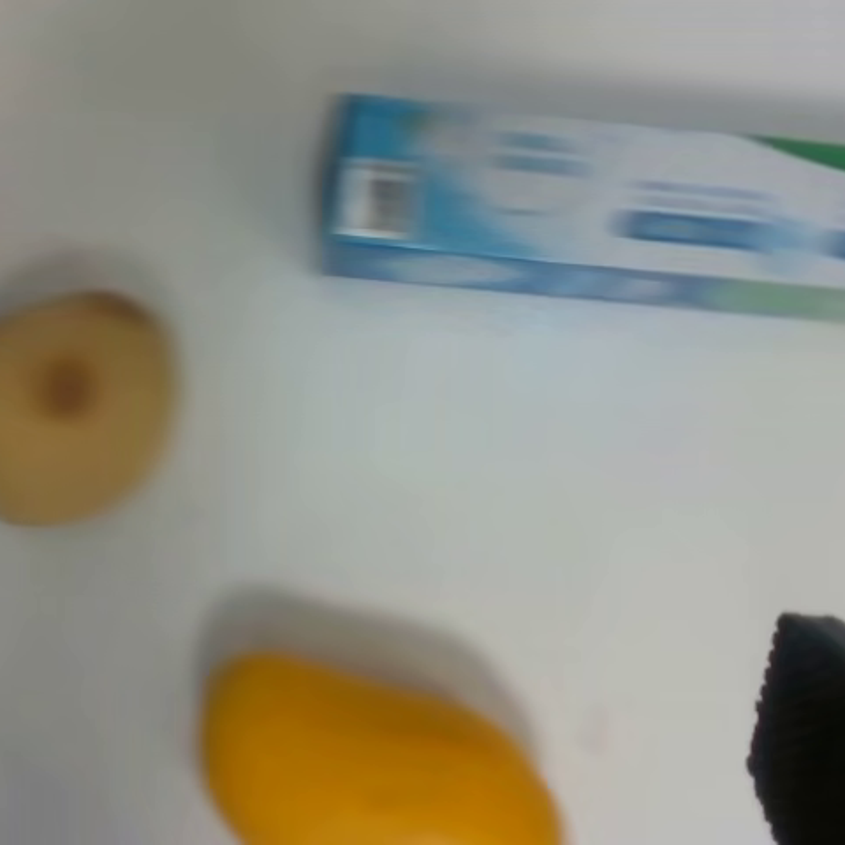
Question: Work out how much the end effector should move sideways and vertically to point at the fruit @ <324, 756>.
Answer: 0.2cm left; 11.7cm down

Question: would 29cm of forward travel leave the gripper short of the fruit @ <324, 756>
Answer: No

